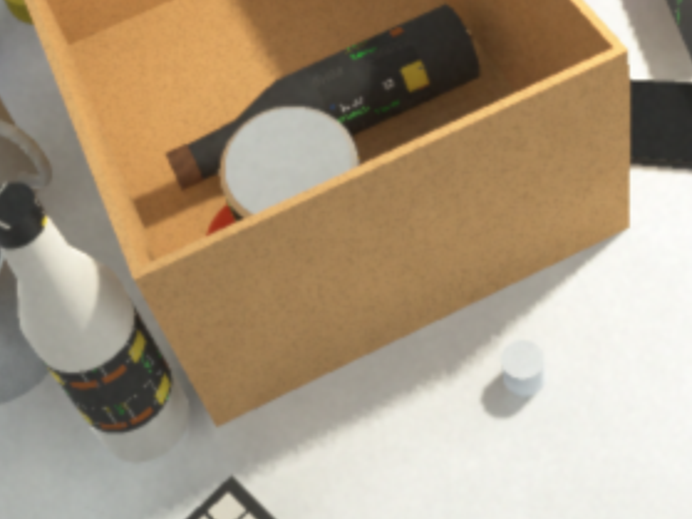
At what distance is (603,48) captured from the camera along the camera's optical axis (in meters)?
0.695

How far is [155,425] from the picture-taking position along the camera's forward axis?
29.80 inches

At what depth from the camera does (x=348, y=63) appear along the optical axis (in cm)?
85.9

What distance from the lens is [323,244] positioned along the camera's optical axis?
69.3 cm

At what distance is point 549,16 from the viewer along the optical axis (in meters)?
0.754

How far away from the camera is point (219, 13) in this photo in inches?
39.41

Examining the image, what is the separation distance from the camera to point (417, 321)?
792 millimetres

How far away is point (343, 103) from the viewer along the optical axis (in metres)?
0.854

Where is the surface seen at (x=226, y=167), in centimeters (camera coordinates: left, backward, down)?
(7.3, -74.2, -5.6)

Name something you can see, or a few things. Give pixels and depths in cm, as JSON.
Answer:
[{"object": "bottle", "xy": [353, 85], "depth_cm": 85.4}]
